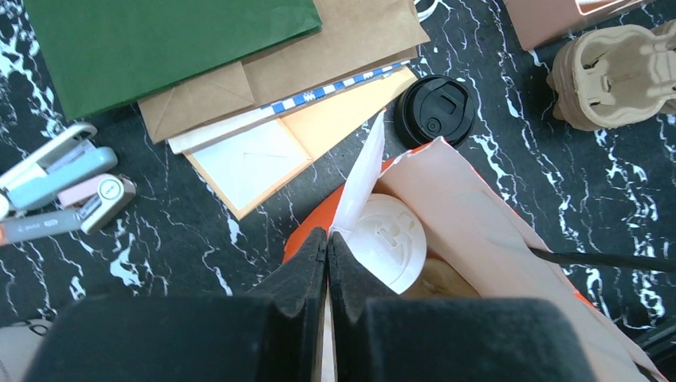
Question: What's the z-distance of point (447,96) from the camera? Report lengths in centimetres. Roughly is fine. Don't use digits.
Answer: Thirty-eight centimetres.

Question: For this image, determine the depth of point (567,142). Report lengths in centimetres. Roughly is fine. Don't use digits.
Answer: Forty-four centimetres.

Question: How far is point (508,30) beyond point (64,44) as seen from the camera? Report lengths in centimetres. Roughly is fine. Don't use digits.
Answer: Ten centimetres.

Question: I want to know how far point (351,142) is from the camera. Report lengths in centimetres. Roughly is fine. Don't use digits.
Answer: Forty-one centimetres.

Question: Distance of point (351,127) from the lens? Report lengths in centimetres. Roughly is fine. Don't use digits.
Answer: Forty centimetres.

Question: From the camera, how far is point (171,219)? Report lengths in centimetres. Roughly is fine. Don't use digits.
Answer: Thirty-eight centimetres.

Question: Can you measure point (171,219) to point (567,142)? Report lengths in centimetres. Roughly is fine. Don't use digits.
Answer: Forty-nine centimetres.

